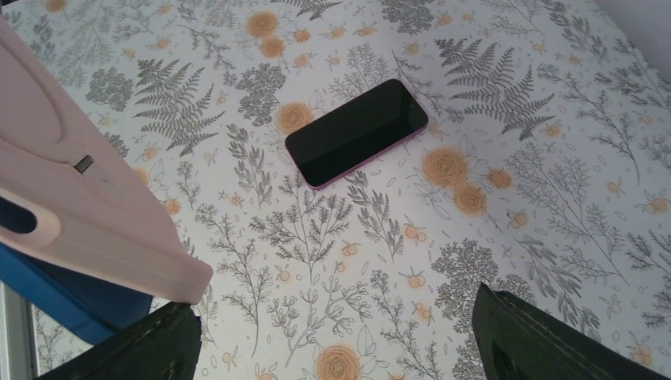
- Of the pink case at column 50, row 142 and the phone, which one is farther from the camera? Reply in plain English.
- Of the phone and the pink case at column 50, row 142, the one with the larger depth is the phone.
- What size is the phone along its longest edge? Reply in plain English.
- Judging from the image, the phone is about 14.4 cm long.
